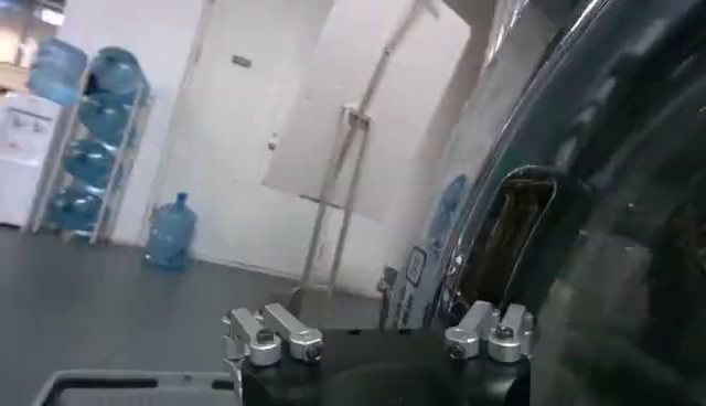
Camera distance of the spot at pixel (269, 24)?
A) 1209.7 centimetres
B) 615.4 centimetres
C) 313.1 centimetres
C)
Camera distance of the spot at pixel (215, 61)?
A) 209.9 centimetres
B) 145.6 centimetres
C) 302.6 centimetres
C)
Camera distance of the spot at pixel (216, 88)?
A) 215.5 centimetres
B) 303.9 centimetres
B)
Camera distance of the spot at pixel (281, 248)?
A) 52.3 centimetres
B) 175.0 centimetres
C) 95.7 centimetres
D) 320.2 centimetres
D)
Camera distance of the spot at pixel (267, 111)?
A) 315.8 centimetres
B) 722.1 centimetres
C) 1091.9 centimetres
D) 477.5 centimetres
A)
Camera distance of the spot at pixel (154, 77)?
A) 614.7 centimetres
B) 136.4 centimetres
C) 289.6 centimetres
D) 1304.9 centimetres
C)
